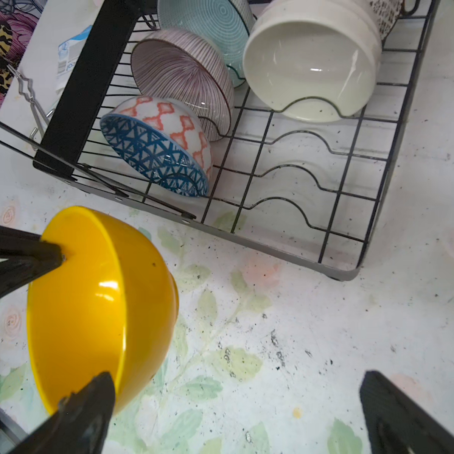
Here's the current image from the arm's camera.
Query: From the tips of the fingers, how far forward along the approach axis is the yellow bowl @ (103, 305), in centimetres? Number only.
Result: 8.3
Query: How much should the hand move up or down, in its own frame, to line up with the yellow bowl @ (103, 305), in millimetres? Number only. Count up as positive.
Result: -33
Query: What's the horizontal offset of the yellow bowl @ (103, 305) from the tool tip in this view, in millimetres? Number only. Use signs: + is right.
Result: -95
